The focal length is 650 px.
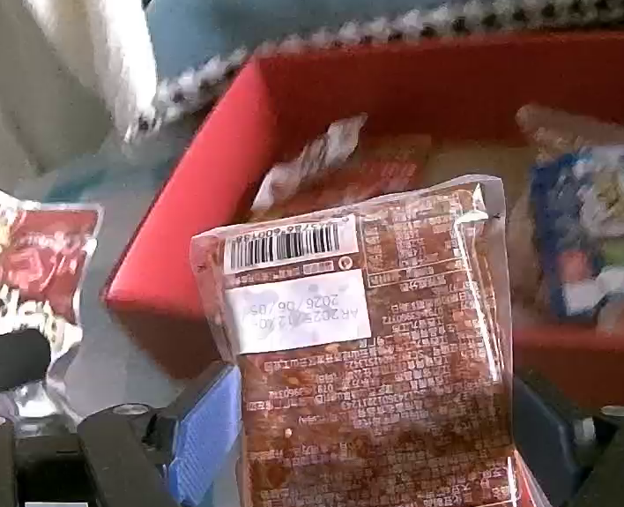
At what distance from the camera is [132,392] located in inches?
13.02

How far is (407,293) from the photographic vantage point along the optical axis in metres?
0.143

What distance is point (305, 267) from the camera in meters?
0.149

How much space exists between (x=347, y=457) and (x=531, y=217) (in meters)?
0.183

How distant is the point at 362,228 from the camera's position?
15.0cm

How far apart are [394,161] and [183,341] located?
0.160 m

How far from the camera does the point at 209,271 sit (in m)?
0.155

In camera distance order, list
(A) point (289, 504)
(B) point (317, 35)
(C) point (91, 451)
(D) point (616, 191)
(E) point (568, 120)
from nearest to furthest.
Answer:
(C) point (91, 451) < (A) point (289, 504) < (D) point (616, 191) < (E) point (568, 120) < (B) point (317, 35)

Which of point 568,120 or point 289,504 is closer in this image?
point 289,504

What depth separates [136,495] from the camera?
7.3 centimetres

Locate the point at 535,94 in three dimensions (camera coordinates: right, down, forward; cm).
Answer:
(11.8, -8.4, 32.6)

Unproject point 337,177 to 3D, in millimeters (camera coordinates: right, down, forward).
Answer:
(14, -41, 354)

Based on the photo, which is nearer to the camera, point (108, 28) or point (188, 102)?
point (108, 28)

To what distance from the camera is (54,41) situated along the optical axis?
1.214 feet

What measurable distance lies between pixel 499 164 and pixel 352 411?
246mm

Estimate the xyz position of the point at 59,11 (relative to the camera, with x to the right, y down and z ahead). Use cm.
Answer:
(-15.7, -14.4, 36.0)

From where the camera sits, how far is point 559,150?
0.305 metres

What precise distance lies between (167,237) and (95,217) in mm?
83

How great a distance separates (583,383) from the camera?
8.11 inches

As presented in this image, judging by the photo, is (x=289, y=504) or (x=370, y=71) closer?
(x=289, y=504)

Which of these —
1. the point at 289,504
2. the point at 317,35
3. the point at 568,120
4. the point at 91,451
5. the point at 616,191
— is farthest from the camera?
the point at 317,35

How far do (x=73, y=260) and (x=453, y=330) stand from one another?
14.8cm

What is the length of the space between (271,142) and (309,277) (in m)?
0.263
